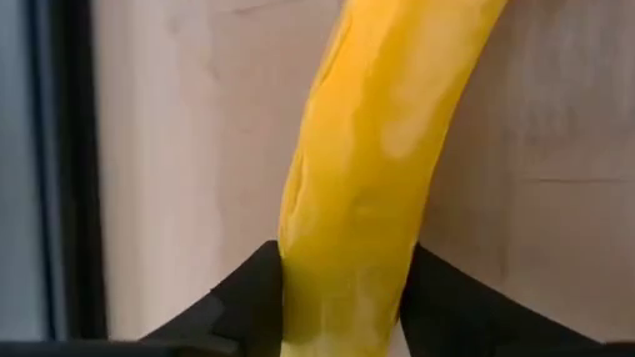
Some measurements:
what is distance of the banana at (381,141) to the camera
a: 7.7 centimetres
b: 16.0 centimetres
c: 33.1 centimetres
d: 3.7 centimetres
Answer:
a
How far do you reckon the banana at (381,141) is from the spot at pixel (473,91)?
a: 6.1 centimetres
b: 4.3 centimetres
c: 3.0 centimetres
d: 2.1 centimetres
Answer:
b
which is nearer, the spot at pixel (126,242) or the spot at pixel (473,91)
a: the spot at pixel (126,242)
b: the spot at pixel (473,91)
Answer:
b
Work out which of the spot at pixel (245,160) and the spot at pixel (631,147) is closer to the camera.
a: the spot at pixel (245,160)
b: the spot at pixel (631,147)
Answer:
b
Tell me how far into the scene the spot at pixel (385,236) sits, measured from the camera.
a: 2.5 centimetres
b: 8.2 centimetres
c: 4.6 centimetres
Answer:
b
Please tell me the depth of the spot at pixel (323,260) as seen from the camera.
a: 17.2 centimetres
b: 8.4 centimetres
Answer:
b
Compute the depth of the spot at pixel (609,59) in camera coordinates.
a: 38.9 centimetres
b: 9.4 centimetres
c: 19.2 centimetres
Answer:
b
